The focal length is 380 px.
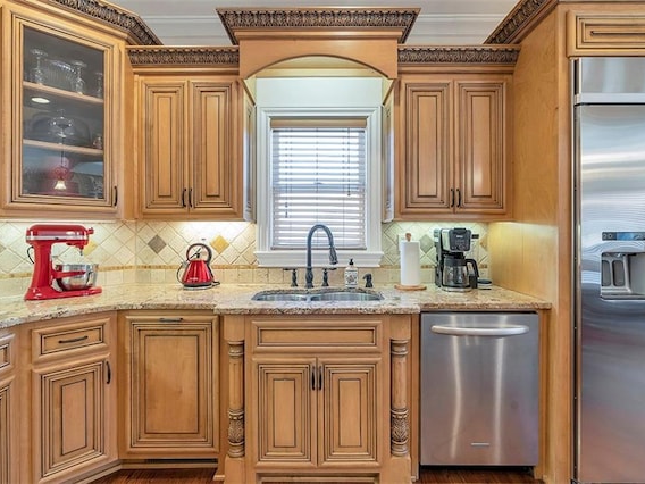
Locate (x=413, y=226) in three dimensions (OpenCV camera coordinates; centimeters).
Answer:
(67, -11, 276)

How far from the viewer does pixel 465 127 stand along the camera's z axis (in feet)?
7.75

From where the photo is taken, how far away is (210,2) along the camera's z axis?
8.90 feet

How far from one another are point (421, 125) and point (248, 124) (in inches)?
44.7

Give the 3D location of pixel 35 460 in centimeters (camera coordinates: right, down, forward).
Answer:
(-137, 104, 178)

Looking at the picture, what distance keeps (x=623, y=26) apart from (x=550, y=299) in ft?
4.61

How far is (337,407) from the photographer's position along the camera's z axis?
194cm

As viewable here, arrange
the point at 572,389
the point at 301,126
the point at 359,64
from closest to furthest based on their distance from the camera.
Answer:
the point at 572,389 < the point at 359,64 < the point at 301,126

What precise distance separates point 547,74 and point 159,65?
2262mm

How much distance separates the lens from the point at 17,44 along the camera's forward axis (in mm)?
1960

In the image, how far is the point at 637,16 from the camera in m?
1.87

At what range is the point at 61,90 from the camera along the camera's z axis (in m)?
2.11

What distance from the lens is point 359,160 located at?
2.78m

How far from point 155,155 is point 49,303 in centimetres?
105

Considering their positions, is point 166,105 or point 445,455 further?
point 166,105

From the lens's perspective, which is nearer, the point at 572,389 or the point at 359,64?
the point at 572,389

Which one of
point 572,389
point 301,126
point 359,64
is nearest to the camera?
point 572,389

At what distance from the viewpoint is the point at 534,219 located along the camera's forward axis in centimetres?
213

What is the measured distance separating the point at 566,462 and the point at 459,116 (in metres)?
1.99

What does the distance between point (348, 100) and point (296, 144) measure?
0.49 metres

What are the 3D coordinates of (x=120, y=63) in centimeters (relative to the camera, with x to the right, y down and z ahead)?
(-124, -110, 230)

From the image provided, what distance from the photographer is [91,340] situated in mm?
1939

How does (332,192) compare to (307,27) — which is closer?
(307,27)
